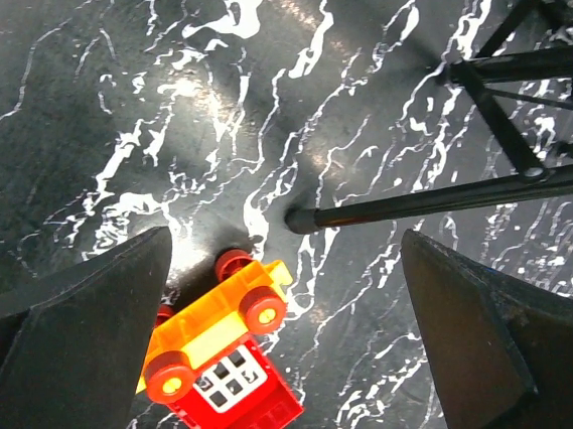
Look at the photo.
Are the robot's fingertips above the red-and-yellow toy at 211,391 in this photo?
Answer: Yes
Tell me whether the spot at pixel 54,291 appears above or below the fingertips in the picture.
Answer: Below
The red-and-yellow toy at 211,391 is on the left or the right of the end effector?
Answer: Left
